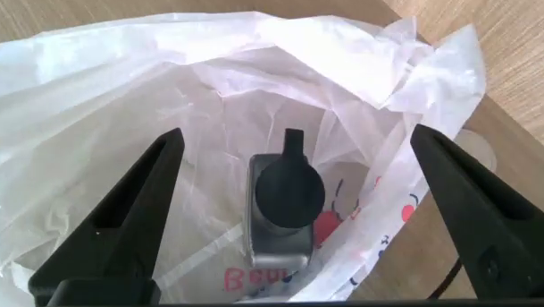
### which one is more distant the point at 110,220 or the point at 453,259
the point at 453,259

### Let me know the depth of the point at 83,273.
0.064 m

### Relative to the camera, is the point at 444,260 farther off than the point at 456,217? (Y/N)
Y

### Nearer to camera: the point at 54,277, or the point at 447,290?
the point at 54,277

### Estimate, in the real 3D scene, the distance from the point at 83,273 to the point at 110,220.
0.019 m

